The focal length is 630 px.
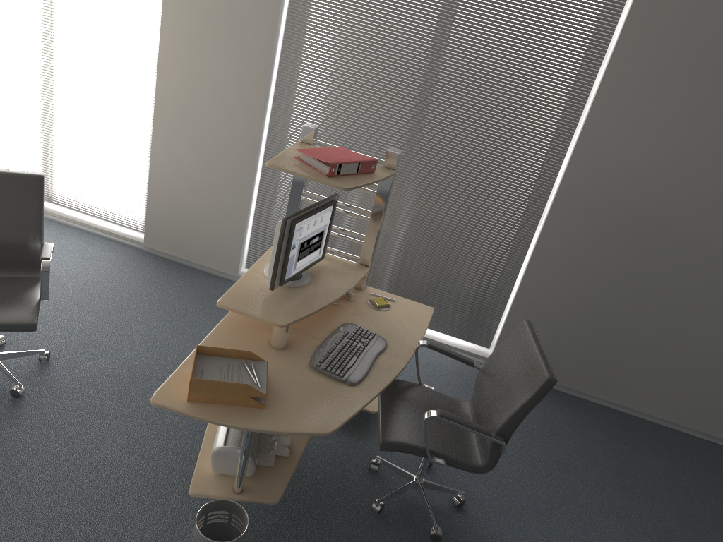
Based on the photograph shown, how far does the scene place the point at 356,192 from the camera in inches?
172

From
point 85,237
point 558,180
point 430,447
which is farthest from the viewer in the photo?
point 85,237

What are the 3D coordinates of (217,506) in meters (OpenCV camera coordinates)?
(-0.59, 0.97, 2.57)

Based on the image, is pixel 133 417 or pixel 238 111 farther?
pixel 238 111

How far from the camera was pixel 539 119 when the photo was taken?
3894mm

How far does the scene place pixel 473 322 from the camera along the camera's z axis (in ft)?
15.0

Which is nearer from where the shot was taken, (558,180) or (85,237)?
(558,180)

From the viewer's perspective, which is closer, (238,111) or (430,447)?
(430,447)

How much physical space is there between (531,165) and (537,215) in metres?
0.34

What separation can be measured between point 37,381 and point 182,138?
1.93 meters

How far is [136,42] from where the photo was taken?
14.1 ft

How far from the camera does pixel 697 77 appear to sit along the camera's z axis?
3.53 meters

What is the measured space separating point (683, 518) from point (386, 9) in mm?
3502

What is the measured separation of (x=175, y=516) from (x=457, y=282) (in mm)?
2452

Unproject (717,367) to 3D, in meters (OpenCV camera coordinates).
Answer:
(2.38, 0.64, 4.19)

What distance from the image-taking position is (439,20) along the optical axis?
380cm

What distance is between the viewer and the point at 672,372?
4.28m

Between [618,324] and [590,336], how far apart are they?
0.64 feet

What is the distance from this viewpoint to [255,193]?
459 centimetres

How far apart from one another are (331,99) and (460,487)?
2548 mm

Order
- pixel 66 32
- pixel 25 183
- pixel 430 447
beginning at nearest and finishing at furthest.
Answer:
1. pixel 430 447
2. pixel 25 183
3. pixel 66 32

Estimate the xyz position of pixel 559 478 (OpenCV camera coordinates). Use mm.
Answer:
(1167, 1225, 3689)

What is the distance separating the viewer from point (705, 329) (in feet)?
13.5
